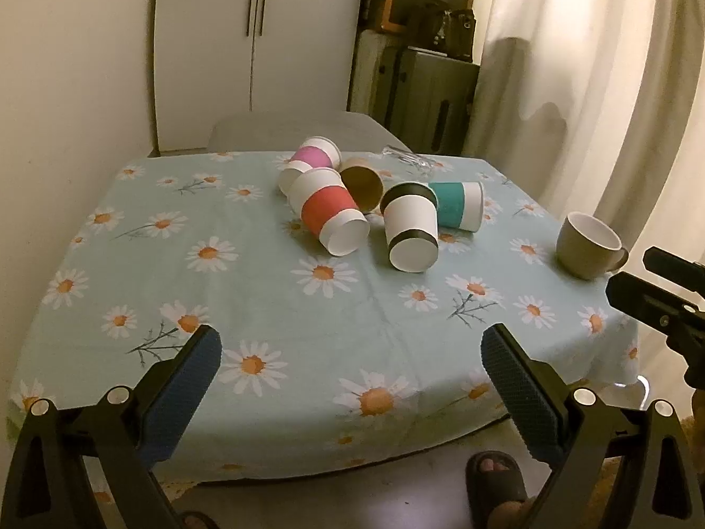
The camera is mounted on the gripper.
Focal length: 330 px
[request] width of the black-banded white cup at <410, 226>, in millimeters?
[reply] 60
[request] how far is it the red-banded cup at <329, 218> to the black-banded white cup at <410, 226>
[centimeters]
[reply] 8.6
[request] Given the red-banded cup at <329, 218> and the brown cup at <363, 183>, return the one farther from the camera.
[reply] brown cup
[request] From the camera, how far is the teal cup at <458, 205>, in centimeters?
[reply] 41.5
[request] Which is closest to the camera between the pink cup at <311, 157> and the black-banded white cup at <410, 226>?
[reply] black-banded white cup
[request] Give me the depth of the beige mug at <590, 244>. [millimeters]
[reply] 355
